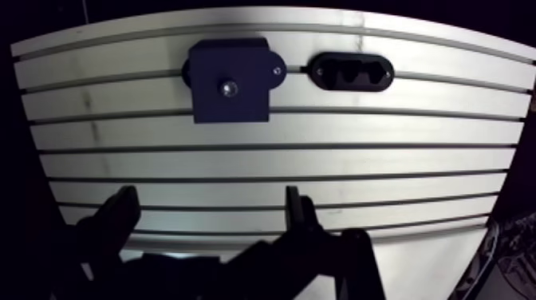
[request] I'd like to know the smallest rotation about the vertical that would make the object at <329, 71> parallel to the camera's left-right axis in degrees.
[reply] 1
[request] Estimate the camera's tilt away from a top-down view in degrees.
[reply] 28
